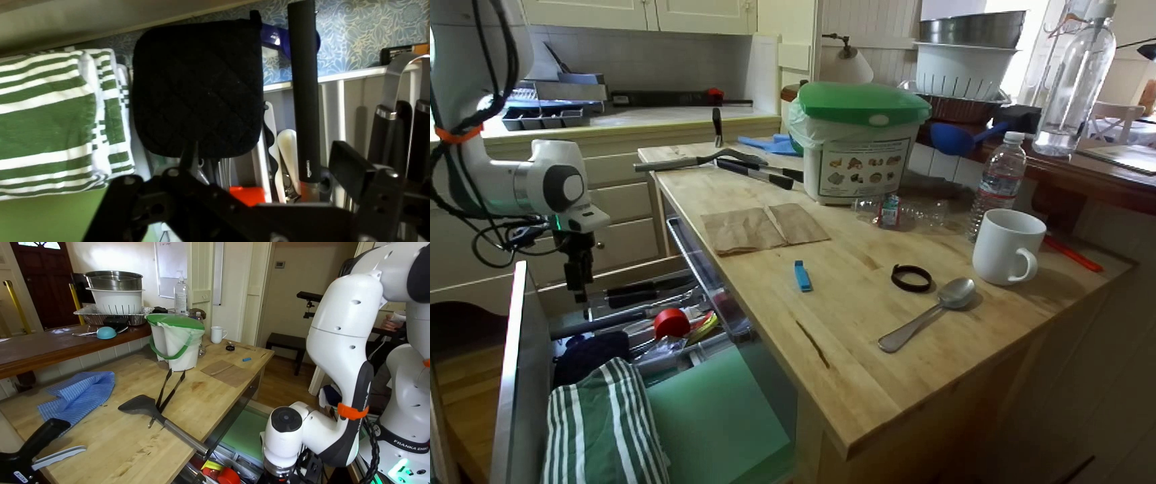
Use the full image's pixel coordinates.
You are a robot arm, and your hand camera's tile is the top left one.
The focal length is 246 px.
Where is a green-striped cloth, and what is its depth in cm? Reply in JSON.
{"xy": [44, 127], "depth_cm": 28.5}
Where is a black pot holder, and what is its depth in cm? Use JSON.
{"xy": [198, 87], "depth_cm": 29.5}
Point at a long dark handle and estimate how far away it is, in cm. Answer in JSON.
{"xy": [304, 91], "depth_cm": 28.5}
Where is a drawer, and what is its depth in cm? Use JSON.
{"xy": [353, 40], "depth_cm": 31.9}
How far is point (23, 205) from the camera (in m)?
0.392
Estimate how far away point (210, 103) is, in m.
0.294
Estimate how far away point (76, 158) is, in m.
0.272
